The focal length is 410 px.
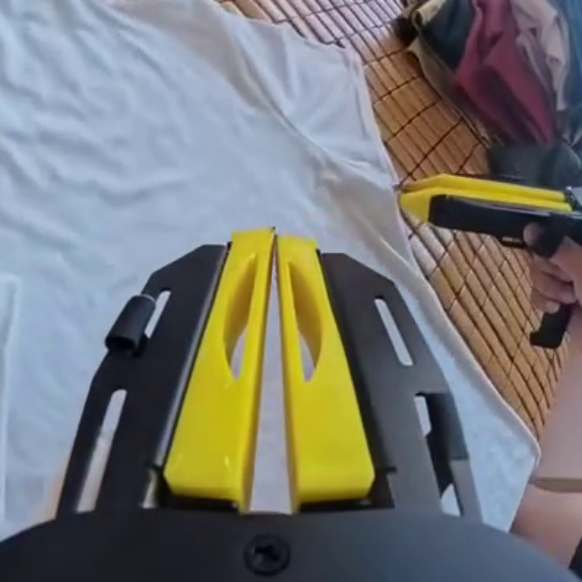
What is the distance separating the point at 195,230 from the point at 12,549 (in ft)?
0.892

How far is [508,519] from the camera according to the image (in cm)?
44.3

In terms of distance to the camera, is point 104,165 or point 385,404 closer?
point 385,404

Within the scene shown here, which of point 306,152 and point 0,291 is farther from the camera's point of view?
point 306,152

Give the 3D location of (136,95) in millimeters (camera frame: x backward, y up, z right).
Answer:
(-294, 155, -126)

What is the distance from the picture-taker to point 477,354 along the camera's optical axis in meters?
0.459

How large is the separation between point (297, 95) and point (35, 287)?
0.303 metres

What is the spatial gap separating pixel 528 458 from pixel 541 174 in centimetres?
41.5

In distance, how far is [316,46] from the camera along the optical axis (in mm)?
418

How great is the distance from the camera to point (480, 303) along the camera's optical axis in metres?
0.480

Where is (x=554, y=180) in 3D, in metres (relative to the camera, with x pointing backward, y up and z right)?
(-0.550, 0.160, 0.415)

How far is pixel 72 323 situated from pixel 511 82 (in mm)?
608

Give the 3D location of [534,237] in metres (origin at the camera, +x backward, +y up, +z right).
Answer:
(-0.236, 0.030, 0.156)

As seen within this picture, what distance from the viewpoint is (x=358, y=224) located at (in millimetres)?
392

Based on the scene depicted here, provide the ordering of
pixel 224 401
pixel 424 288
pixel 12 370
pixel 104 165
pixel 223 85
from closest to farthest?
pixel 224 401 → pixel 12 370 → pixel 104 165 → pixel 223 85 → pixel 424 288

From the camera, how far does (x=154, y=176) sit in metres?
0.293

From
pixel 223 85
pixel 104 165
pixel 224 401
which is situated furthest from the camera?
pixel 223 85

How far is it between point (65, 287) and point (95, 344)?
0.042 meters

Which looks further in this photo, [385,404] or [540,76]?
[540,76]

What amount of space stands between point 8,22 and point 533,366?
0.720m

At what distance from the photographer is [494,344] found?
1.585 feet

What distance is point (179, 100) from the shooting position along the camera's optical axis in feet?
1.029

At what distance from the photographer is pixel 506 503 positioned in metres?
0.445
